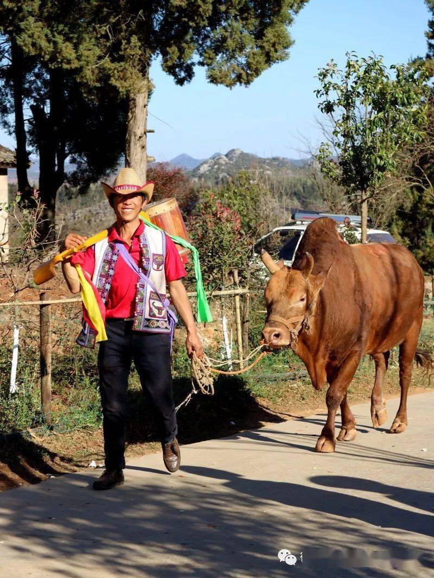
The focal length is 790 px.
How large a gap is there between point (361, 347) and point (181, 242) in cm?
211

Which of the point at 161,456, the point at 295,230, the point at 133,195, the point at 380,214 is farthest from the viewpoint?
the point at 380,214

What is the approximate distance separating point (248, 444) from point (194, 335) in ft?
6.61

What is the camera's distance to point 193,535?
4.87 m

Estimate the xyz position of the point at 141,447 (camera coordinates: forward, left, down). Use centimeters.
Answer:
(780, 75, 157)

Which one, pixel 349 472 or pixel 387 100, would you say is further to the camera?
pixel 387 100

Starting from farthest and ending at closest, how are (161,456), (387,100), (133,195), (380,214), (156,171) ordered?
(156,171), (380,214), (387,100), (161,456), (133,195)

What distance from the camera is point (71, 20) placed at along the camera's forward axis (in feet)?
57.6

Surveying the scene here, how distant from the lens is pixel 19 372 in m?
7.79

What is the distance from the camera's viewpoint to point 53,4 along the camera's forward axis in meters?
17.8

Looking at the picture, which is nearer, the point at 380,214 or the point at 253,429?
the point at 253,429

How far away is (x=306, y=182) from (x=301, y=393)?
50449mm

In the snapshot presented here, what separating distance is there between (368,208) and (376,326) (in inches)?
775

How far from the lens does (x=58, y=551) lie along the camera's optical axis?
4535 millimetres

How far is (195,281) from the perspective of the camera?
31.6 feet

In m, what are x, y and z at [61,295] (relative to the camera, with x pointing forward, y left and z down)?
(11.84, 2.34, 0.10)

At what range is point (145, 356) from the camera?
577 cm

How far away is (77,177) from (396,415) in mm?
18981

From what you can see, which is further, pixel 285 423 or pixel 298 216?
pixel 298 216

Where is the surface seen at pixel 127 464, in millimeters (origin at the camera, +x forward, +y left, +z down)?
(6742, 767, 1502)

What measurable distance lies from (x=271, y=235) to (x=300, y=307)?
36.9 ft

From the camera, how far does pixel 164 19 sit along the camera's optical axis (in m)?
18.2

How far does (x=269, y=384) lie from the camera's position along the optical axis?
10133mm
